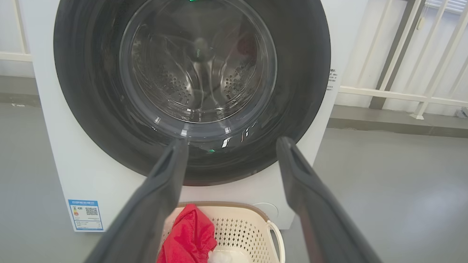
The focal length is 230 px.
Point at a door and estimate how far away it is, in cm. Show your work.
Pixel: (302, 60)
Edge pixels: (55, 63), (329, 63)
Size in the image = 329 - 55 = 274 px
Real size ≈ 45.9 cm
Depth = focal length × real size / size in the image = 230 × 45.9 / 274 = 38.5 cm
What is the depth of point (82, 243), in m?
0.56
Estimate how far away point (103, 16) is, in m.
0.35
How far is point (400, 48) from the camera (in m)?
1.44
